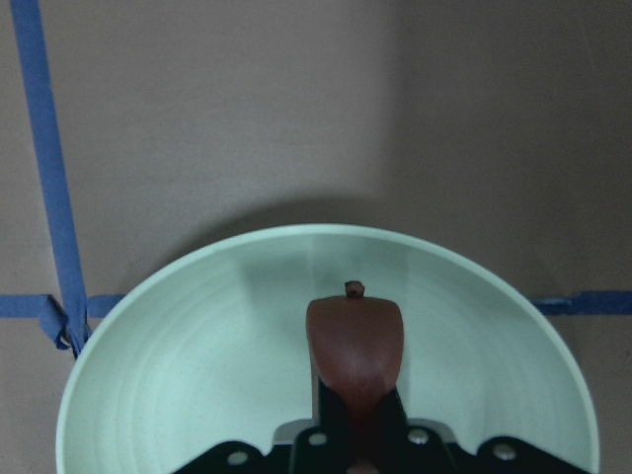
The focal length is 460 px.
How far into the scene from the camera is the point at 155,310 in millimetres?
162

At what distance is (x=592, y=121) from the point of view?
163 mm

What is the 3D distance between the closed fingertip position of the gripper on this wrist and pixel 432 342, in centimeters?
4.0

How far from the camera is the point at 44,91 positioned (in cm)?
16.5

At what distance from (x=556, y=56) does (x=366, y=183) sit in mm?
78

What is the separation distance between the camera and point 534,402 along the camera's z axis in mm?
172

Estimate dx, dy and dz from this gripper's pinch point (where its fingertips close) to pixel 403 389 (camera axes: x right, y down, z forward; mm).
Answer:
(22, 3, 23)

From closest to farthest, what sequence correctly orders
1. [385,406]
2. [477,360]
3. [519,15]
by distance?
[385,406]
[519,15]
[477,360]

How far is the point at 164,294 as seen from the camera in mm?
159

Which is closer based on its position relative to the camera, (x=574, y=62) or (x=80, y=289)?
(x=574, y=62)

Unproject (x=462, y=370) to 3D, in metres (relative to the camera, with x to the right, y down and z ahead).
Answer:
(0.056, 0.052, 0.179)

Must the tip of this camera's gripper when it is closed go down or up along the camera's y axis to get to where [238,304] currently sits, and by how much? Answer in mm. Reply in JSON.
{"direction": "up", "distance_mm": 33}

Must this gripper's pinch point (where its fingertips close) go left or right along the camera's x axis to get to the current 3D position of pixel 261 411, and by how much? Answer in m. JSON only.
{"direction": "left", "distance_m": 0.036}

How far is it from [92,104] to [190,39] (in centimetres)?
4.3

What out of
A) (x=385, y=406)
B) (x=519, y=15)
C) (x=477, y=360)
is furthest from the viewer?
(x=477, y=360)

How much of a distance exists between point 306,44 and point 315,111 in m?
0.022

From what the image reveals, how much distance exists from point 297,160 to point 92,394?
0.114 metres

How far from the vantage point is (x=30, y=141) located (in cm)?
16.9

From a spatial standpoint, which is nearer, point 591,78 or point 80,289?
point 591,78

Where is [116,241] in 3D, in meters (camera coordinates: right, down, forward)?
(-0.078, 0.001, 0.176)

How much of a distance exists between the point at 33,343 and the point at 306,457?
141mm

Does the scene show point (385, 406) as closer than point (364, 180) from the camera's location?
Yes

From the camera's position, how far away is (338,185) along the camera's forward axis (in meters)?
0.169

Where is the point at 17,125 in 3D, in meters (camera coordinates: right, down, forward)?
(-0.111, -0.042, 0.168)

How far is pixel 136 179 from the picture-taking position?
17.0 cm

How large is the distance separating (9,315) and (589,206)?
0.756ft

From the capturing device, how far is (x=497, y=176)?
0.551 feet
